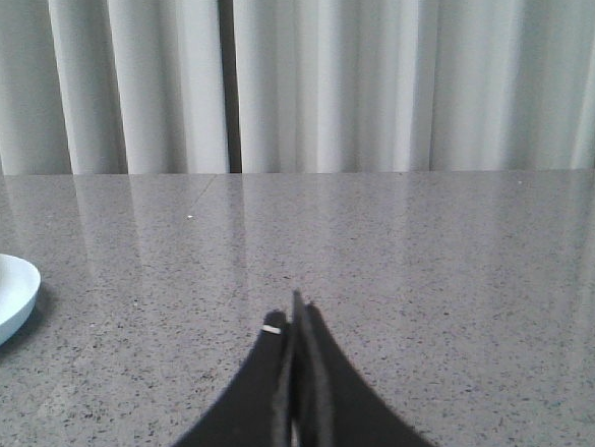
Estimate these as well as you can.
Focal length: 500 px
- Need depth of point (188, 328) from the camera. Use millimetres.
- 339 mm
- Estimate how far from the lens the plate is. Use millimetres.
- 371 mm
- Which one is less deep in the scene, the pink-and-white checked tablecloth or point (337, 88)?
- I can't find the pink-and-white checked tablecloth in this picture.
